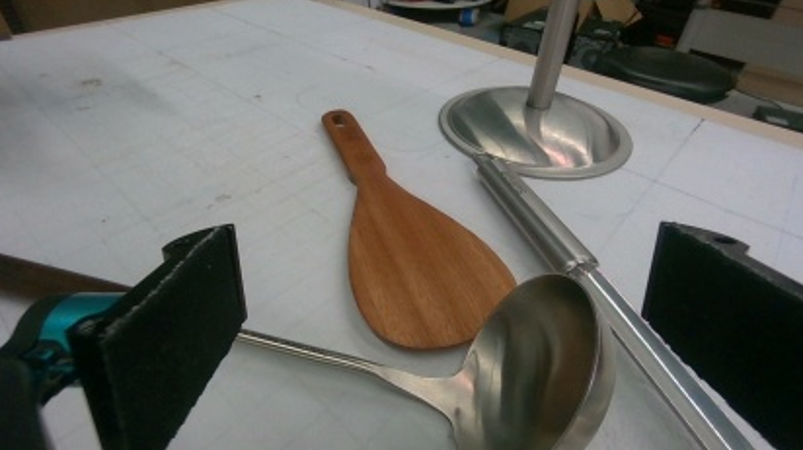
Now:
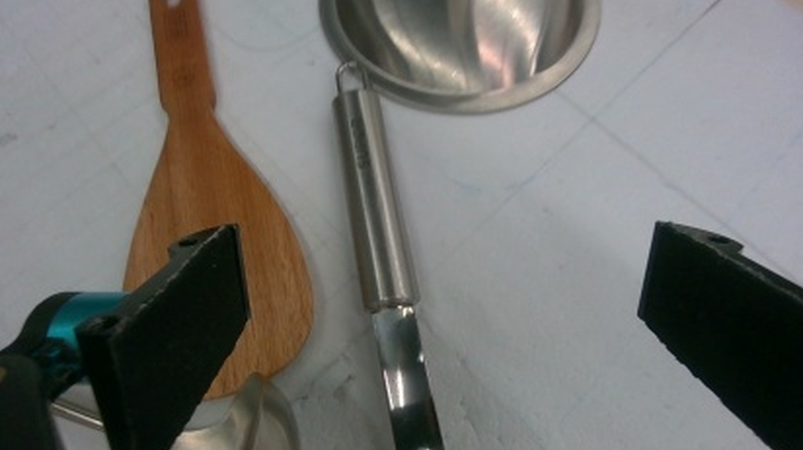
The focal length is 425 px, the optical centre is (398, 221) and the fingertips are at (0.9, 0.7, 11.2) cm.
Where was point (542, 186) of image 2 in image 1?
[641, 214]
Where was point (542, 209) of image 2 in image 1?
[649, 227]
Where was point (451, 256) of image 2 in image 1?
[600, 249]
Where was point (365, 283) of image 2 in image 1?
[551, 257]
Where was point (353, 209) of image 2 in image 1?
[519, 222]
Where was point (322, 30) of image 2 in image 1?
[448, 141]
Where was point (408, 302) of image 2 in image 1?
[590, 264]
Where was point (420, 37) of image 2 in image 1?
[505, 144]
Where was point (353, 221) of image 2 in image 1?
[521, 229]
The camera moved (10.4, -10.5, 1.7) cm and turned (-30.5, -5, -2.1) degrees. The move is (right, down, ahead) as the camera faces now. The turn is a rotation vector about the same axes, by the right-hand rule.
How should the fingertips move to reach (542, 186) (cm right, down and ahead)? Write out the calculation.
In image 1: (641, 214)
Lens distortion: small
Corrected for the turn = (641, 214) rotated by (30.5, 5, 2.1) degrees = (746, -35)
Shift in y = -35 − 186 = -221 px
Pixels from centre = -35 − 221 = -256 px
Depth = (focal length × move down − pixels from centre × move ahead) / shift = (425 × (-10.5) − (-256) × 1.7) / (-221) = (-4462.5 − (-435.2)) / (-221) = -4027.3 / (-221) = 18.2 cm
Right of the camera = (x − centre x) × depth / focal length = (542 − 398) × 18.2 / 425 = 6.2 cm
Down from the camera = (y − centre y) × depth / focal length = (186 − 221) × 18.2 / 425 = -1.5 cm
From the fingertips = (right, down, depth) − fingertips = (6.2, -1.5, 18.2) − (0.9, 0.7, 11.2) = (5.3, -2.2, 7.0) cm
Is that point where the fingertips would close? no
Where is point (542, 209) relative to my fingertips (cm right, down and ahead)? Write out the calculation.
In image 1: (649, 227)
Lens distortion: small
Corrected for the turn = (649, 227) rotated by (30.5, 5, 2.1) degrees = (750, -16)
Shift in y = -16 − 209 = -225 px
Pixels from centre = -16 − 221 = -237 px
Depth = (focal length × move down − pixels from centre × move ahead) / shift = (425 × (-10.5) − (-237) × 1.7) / (-225) = (-4462.5 − (-402.9)) / (-225) = -4059.6 / (-225) = 18.0 cm
Right of the camera = (x − centre x) × depth / focal length = (542 − 398) × 18.0 / 425 = 6.1 cm
Down from the camera = (y − centre y) × depth / focal length = (209 − 221) × 18.0 / 425 = -0.5 cm
From the fingertips = (right, down, depth) − fingertips = (6.1, -0.5, 18.0) − (0.9, 0.7, 11.2) = (5.2, -1.2, 6.8) cm
Is that point where the fingertips would close? no
